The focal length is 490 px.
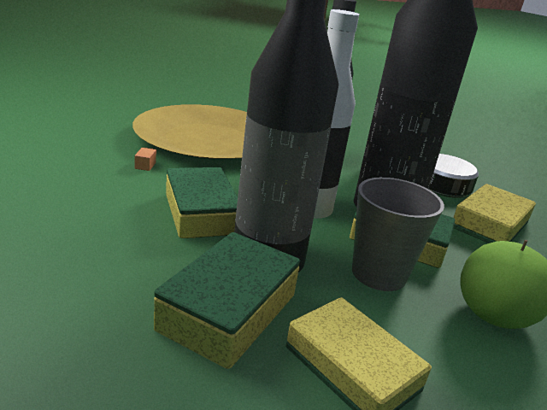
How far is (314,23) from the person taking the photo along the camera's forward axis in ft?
1.278

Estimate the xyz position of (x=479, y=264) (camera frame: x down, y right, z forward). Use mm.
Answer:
(53, 183, 440)

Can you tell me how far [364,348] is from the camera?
37.1 cm

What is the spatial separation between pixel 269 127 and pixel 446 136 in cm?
64.0

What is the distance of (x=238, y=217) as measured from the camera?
47.5cm

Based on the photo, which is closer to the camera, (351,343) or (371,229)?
(351,343)

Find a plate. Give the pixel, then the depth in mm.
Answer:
[194, 130], 796 mm

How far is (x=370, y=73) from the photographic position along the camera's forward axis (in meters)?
1.375

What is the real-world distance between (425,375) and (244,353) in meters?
0.137

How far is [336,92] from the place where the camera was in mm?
417

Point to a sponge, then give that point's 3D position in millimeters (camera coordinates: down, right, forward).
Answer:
[493,214], at (12, 264, 594)

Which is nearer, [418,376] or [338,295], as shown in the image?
[418,376]

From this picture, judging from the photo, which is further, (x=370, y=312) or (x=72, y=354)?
(x=370, y=312)

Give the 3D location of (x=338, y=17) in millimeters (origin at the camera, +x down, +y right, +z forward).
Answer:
(-191, 67, 504)

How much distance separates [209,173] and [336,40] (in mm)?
207

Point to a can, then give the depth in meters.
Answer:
[453, 177], 0.684 meters

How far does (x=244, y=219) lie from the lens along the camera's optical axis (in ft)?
1.522

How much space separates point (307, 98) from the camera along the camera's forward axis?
0.396m

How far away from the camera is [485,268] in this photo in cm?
43.3

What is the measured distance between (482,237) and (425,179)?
0.099 meters
